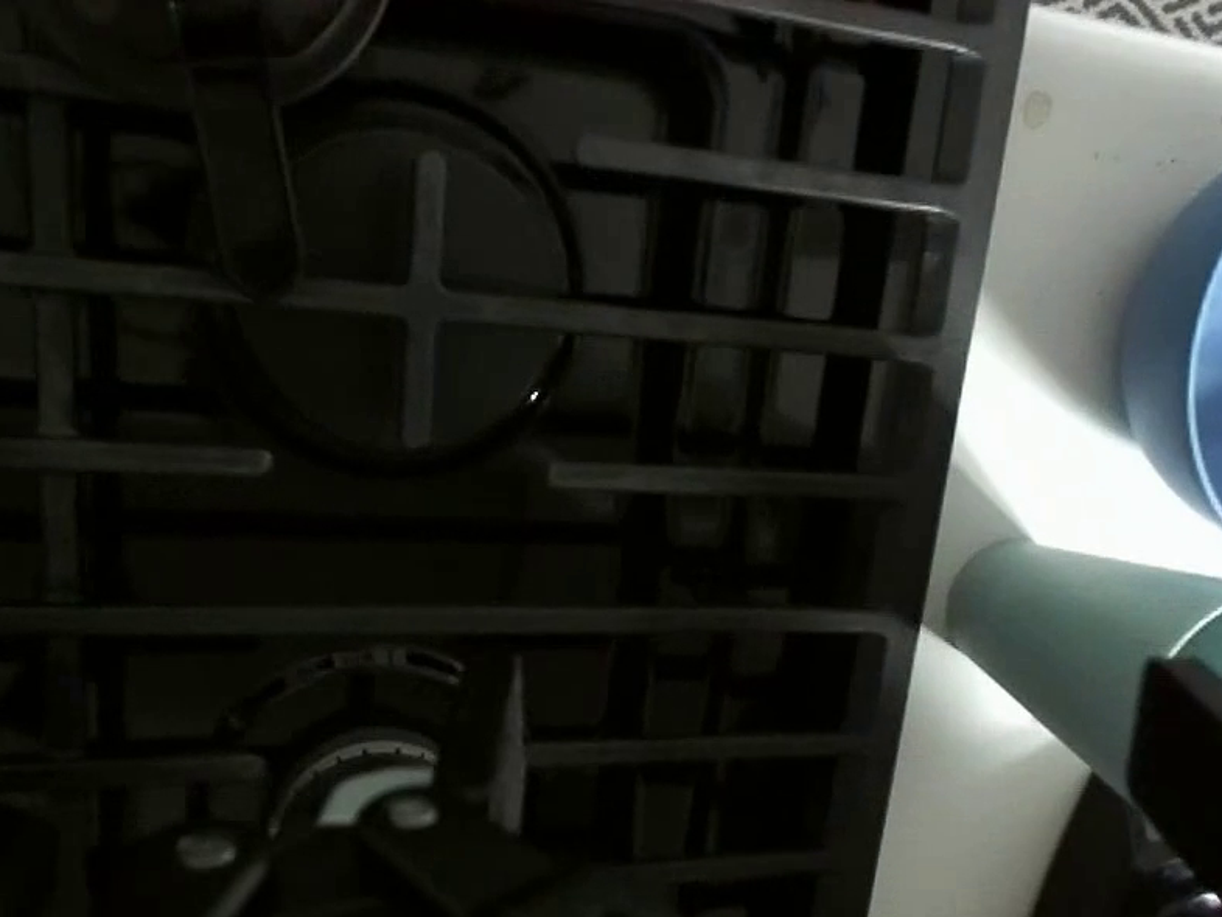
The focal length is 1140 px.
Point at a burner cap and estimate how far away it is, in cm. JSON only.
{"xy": [383, 393], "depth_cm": 39.2}
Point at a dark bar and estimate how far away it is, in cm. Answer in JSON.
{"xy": [604, 153], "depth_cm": 35.3}
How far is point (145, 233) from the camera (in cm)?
35.7
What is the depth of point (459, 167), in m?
0.384
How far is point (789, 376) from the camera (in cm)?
43.7
